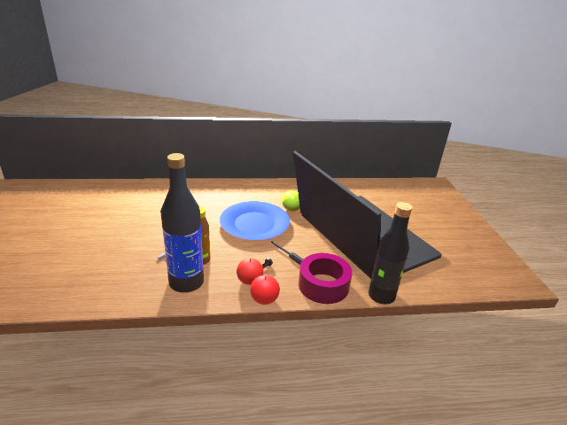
Please estimate how far the surface at (10, 341) lies from the laptop @ (350, 219). (Unit: meters) Number only.
1.447
I'd like the distance from the camera to the bottle @ (182, 231). (Unit: meters) Number only.
0.815
What is the distance between the camera and the laptop @ (350, 219)? (Unit: meters) Number only.
0.938
Tell me: the surface at (289, 199) or the surface at (371, 297), which is nearer the camera?
surface at (371, 297)
